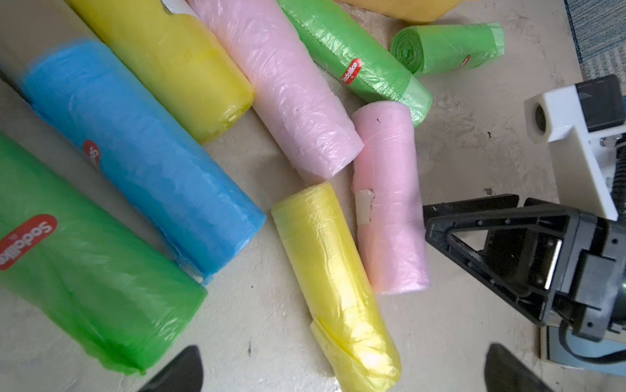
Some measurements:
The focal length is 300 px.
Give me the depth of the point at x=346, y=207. roughly 24.1 cm
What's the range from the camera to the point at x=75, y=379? roughly 16.5 cm
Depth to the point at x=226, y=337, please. roughly 19.5 cm
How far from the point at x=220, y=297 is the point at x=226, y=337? roughly 2.3 cm
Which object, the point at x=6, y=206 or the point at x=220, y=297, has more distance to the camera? the point at x=220, y=297
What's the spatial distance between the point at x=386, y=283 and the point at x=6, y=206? roughly 19.4 cm
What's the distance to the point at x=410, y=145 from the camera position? roughly 21.9 cm
